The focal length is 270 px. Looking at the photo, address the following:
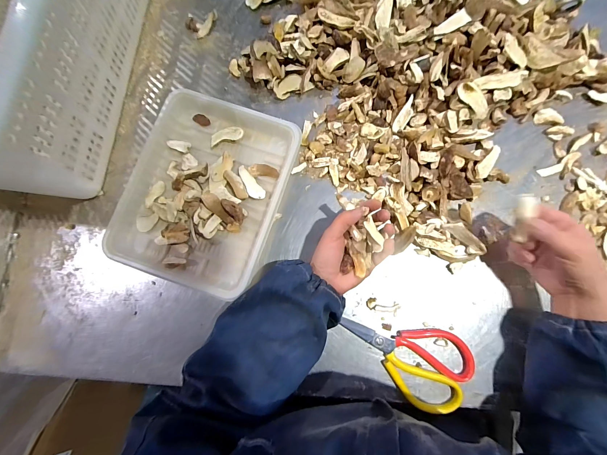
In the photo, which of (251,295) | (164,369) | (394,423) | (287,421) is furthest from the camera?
(164,369)

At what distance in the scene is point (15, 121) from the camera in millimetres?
244

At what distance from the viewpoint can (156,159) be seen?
39.0 centimetres

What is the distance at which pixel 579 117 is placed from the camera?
41.4 centimetres

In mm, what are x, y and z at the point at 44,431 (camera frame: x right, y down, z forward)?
(-600, 474, 622)

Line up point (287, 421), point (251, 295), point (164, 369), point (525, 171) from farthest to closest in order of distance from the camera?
point (525, 171)
point (164, 369)
point (251, 295)
point (287, 421)

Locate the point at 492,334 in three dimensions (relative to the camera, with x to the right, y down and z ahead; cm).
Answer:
(25.9, 14.6, 36.7)

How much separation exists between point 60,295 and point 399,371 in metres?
0.48

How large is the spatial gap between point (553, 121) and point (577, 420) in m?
0.40

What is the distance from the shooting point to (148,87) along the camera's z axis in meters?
0.42

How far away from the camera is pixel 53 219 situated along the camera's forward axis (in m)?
0.40

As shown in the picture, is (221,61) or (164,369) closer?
(164,369)

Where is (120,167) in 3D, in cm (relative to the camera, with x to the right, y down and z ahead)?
(-27.8, -9.1, 40.8)

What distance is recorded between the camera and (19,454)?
582 millimetres

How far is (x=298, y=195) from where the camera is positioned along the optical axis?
0.40 metres

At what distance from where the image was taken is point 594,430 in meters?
0.27

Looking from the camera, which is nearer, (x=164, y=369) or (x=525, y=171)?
(x=164, y=369)

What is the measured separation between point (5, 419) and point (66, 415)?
0.439 ft

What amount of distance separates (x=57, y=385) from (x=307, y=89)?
0.86 metres

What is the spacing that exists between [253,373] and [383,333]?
175 mm

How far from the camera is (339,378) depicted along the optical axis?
0.36 m

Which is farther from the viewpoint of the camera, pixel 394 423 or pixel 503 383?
pixel 503 383

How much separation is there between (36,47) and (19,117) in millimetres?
74
